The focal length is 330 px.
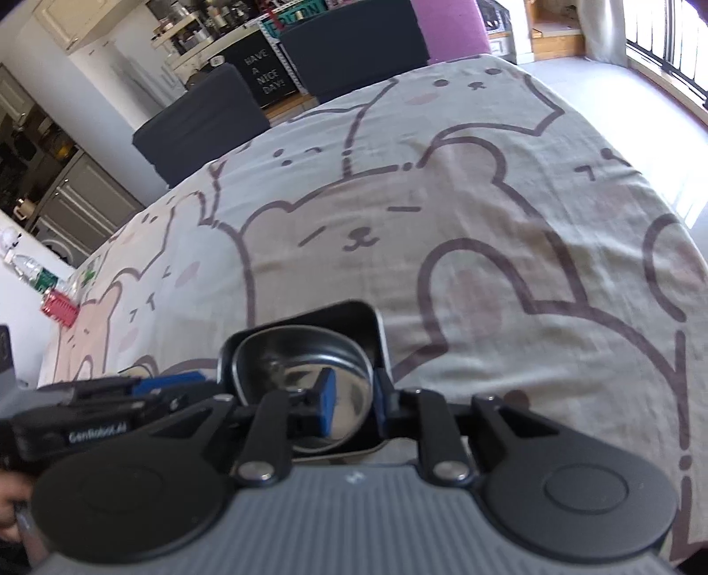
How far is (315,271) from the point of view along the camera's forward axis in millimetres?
327

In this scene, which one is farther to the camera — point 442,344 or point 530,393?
point 442,344

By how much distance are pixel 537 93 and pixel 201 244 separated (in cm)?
52.4

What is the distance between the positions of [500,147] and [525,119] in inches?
2.80

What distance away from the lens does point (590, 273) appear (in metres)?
0.217

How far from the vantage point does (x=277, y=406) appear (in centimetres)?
8.6

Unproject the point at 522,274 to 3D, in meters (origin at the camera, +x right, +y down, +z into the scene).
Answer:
(0.137, -0.021, 0.242)

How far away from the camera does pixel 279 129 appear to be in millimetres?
514

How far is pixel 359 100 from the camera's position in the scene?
46.6 centimetres

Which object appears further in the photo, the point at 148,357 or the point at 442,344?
the point at 148,357

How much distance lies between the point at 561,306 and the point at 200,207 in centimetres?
52.0

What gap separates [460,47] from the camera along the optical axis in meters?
1.328

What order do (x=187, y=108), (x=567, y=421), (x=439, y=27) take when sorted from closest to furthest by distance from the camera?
1. (x=567, y=421)
2. (x=187, y=108)
3. (x=439, y=27)

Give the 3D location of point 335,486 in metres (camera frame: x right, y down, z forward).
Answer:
(-0.003, 0.033, 0.052)

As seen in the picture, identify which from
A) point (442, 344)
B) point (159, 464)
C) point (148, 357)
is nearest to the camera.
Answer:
point (159, 464)

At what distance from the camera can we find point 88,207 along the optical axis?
1956 millimetres

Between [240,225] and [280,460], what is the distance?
0.408 m

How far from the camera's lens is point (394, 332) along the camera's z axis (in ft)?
0.865

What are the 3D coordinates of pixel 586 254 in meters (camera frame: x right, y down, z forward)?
(0.194, -0.038, 0.223)

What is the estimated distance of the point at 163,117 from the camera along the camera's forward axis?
72.9 centimetres

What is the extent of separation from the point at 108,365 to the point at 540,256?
589 millimetres

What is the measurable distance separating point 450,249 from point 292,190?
23.1cm

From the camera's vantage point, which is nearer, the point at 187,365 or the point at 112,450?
the point at 112,450
